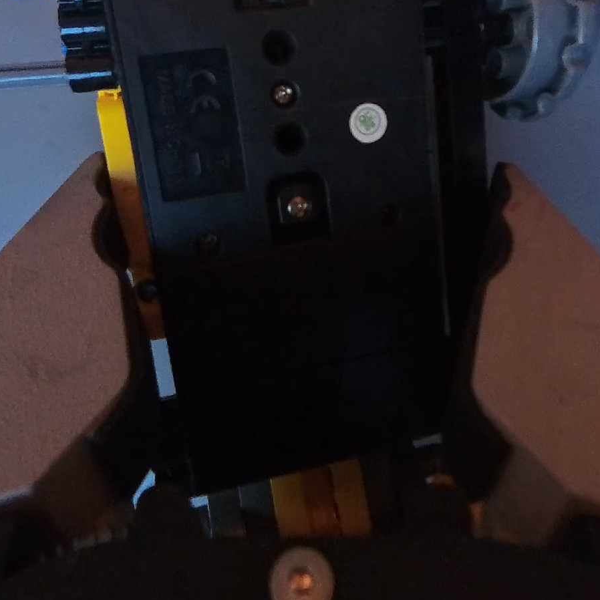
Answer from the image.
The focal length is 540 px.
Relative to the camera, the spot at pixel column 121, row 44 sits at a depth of 8.5 centimeters.
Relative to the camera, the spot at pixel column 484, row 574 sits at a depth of 5.6 centimeters.
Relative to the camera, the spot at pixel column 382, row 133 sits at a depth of 9.7 centimeters.
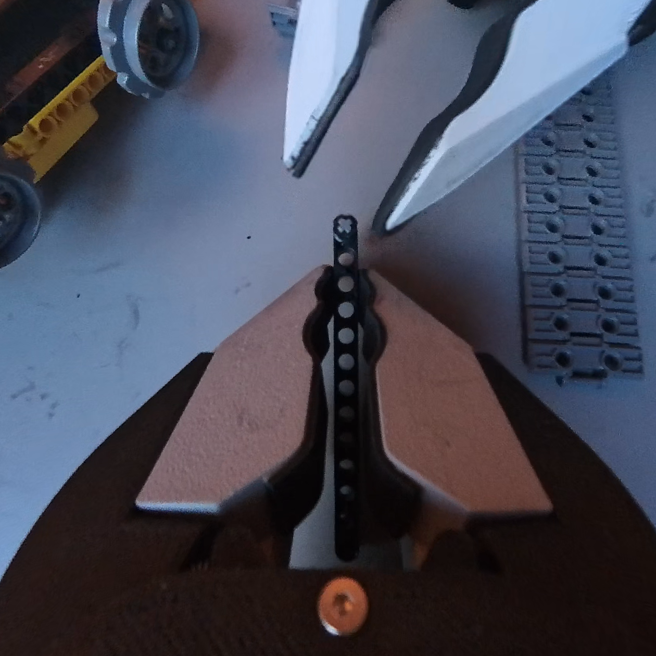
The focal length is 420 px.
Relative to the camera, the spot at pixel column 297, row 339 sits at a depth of 9.9 centimeters.
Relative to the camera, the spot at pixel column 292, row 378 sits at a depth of 8.9 centimeters.
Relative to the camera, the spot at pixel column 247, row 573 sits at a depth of 5.5 centimeters.
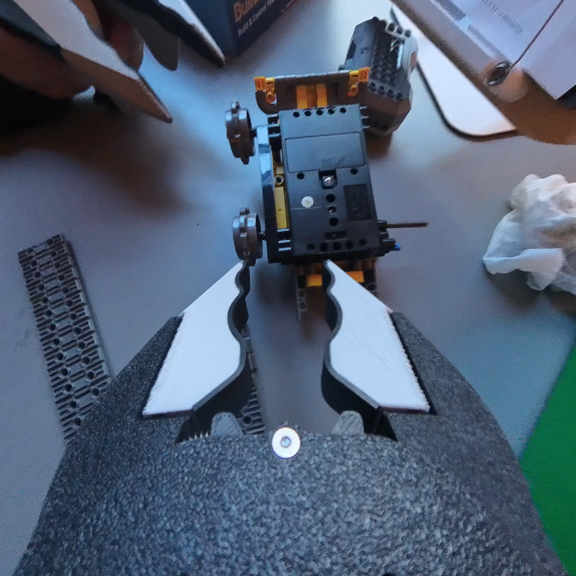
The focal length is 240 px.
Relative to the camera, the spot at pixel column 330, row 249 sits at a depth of 15.1 centimeters.
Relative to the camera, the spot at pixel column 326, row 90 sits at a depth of 18.9 centimeters.
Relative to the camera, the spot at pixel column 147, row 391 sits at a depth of 6.6 centimeters.
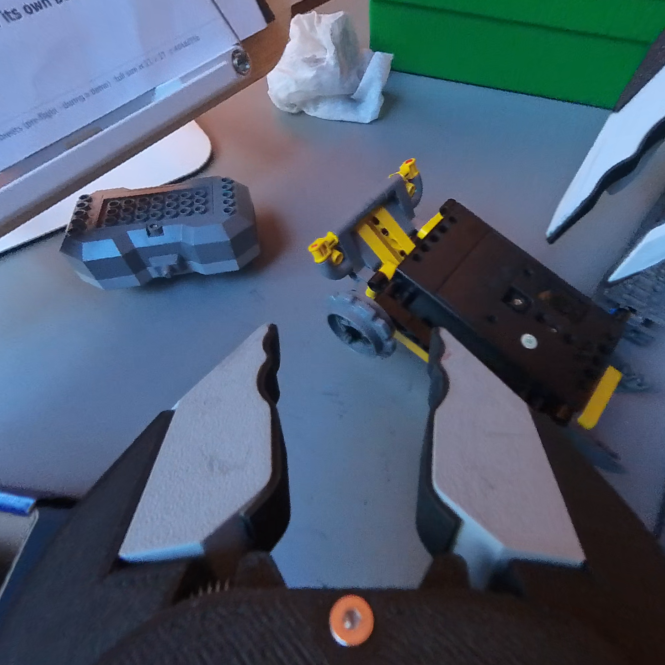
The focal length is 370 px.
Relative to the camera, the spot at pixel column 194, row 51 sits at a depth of 22.3 centimeters.
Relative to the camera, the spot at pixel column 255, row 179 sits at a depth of 29.3 centimeters.
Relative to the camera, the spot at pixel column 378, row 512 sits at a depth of 17.8 centimeters.
